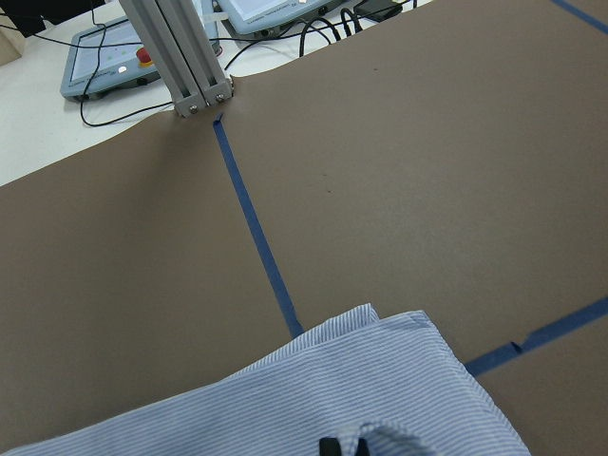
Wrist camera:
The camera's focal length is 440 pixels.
* **closer to viewer pixel column 64, row 20 vs pixel column 493, row 391:** Pixel column 493, row 391.
* **range to pixel column 529, row 18:** 47.5cm.
* **pixel column 52, row 343 distance from pixel column 288, row 218:** 22.3cm.
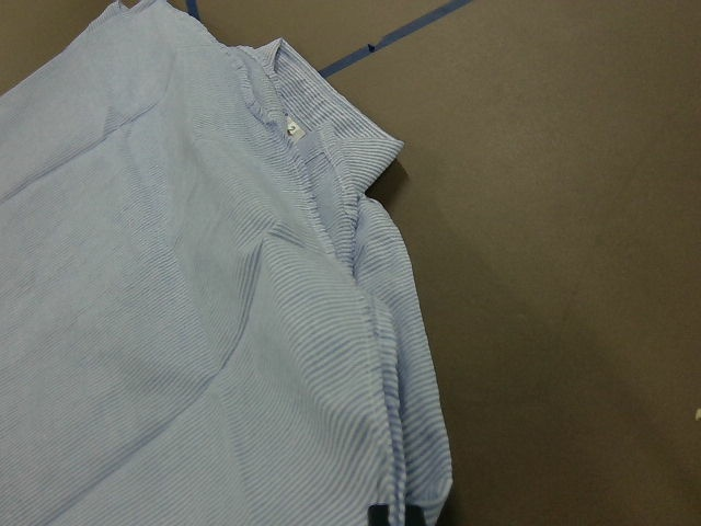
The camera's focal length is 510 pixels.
* **closer to viewer pixel column 588, row 509 vs pixel column 645, row 101:** Pixel column 588, row 509.
* **range to pixel column 532, row 47:** 32.0cm.
* **pixel column 625, row 407 distance from pixel column 415, row 308:** 10.3cm.
